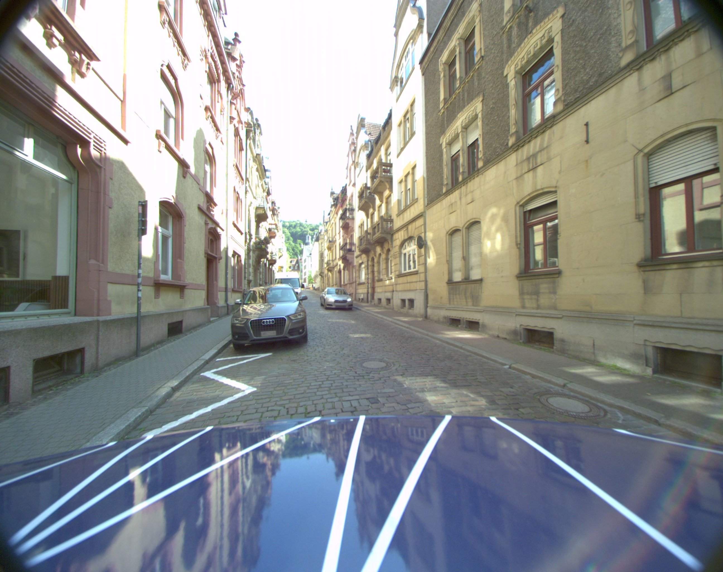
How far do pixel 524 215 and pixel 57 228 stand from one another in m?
10.6

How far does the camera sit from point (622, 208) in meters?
4.41

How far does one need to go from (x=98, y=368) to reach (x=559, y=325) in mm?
8869

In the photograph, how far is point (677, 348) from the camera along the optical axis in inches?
148

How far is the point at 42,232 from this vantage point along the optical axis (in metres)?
5.20

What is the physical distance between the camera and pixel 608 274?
4.65m

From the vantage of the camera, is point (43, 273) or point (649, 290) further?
point (43, 273)

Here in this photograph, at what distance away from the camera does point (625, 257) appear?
4.41 meters

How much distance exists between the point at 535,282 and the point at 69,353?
29.2 ft

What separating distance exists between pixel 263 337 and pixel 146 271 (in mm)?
3312

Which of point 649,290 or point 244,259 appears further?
point 244,259

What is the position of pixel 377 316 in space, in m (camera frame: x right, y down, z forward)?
(0.76, 1.43, 12.98)

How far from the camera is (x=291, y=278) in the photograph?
1839cm

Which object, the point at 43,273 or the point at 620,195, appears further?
the point at 43,273

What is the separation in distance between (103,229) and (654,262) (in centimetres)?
966

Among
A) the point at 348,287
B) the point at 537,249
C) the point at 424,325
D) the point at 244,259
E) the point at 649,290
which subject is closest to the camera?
the point at 649,290

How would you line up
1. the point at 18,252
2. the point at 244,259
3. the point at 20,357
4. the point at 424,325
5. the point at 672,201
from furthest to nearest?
the point at 244,259, the point at 424,325, the point at 18,252, the point at 672,201, the point at 20,357

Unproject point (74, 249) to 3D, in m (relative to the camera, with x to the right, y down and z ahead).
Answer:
(-4.89, -0.67, 4.31)

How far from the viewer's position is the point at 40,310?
5132mm

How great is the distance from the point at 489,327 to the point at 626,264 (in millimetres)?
3545

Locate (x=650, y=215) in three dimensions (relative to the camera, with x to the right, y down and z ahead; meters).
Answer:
(4.70, -1.20, 4.14)

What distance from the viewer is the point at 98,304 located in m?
4.55

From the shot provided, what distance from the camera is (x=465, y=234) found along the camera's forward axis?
8.70 m
